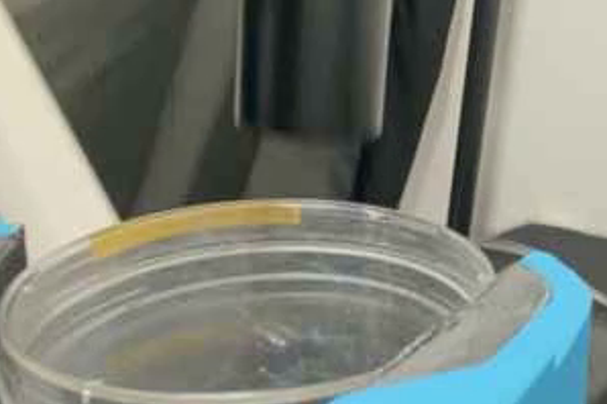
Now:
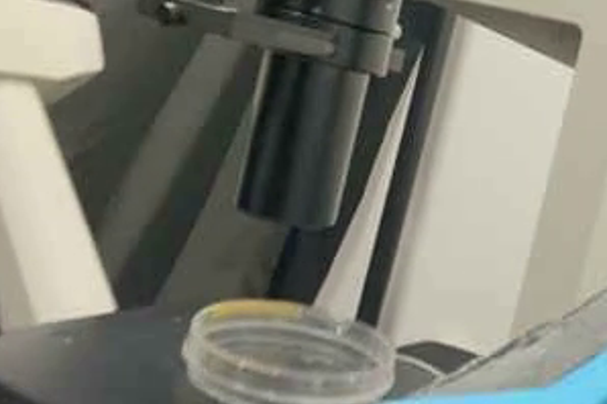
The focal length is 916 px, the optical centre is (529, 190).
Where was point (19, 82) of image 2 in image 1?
out of view
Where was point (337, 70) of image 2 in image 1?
out of view
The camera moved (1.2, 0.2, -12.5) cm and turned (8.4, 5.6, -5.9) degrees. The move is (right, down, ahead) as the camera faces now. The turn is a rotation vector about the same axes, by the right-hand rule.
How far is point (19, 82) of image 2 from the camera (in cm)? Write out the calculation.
Match in image 1: out of view, so can't triangulate
Depth ≈ 47.4 cm
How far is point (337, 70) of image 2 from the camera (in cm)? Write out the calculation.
Match in image 1: out of view, so can't triangulate
Depth ≈ 40.9 cm
